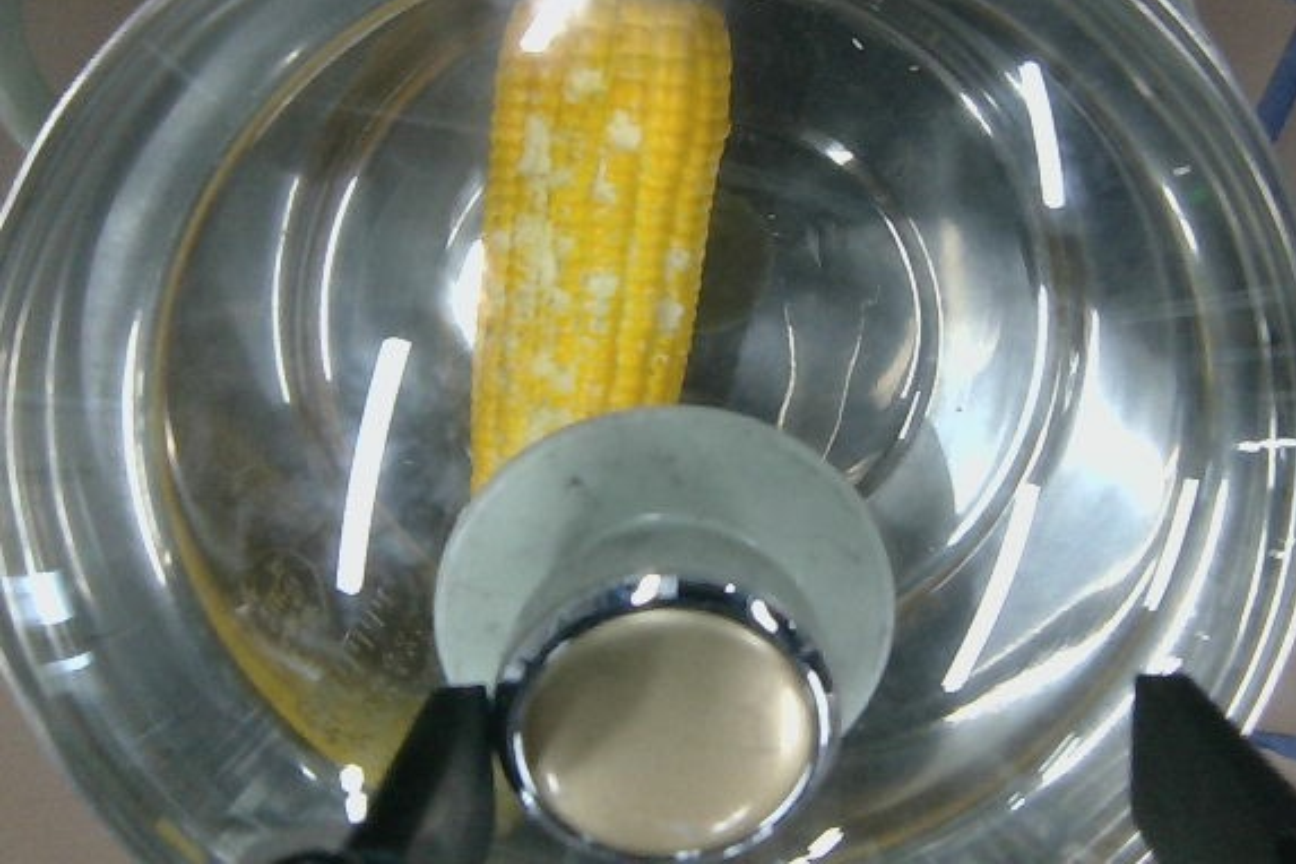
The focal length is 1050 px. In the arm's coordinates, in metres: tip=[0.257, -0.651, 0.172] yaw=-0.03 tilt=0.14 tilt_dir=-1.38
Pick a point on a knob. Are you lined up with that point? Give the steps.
Knob: pixel (666, 727)
Going straight down, the gripper lands at: (805, 699)
Gap right in the image ≈ -0.020 m
Gap up in the image ≈ 0.010 m, after correcting for the viewing angle (in raw pixels, the point is below the landing spot)
Image right, in the arm's axes = (cos(yaw), sin(yaw)) = (cos(-0.03), sin(-0.03)) = (1.000, -0.030)
Image up, in the arm's axes = (-sin(yaw), cos(yaw)) = (0.030, 1.000)
Move = gap right × image right + gap up × image up = -0.020 × (1.000, -0.030) + 0.010 × (0.030, 1.000) = (-0.020, 0.011) m
Target = tip + move = (0.257, -0.651) + (-0.020, 0.011) = (0.237, -0.640) m
Distance to move = √((-0.020)² + 0.011²) = 0.023 m
Lined up (within 0.02 m)? 0.023 ≥ 0.02, so no
